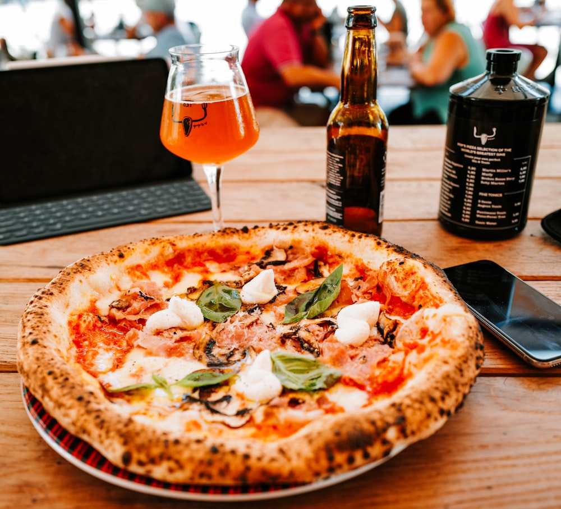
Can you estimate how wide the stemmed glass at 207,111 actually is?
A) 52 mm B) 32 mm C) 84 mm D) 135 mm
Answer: C) 84 mm
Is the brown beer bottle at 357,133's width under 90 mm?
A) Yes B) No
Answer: A) Yes
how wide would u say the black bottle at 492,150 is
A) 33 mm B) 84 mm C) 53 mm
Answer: B) 84 mm
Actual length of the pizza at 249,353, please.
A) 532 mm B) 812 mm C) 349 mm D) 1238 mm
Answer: C) 349 mm
